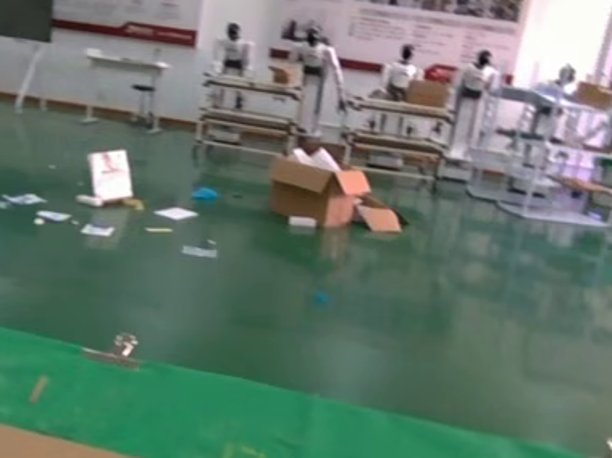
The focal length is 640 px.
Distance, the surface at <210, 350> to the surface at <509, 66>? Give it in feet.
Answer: 20.2 ft
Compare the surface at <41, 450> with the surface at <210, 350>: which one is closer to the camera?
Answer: the surface at <41, 450>
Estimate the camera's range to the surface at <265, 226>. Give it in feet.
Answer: 15.1 ft
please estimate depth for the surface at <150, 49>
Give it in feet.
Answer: 25.6 ft
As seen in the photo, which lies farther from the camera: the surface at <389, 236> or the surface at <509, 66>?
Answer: the surface at <509, 66>
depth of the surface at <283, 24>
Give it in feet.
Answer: 25.1 ft
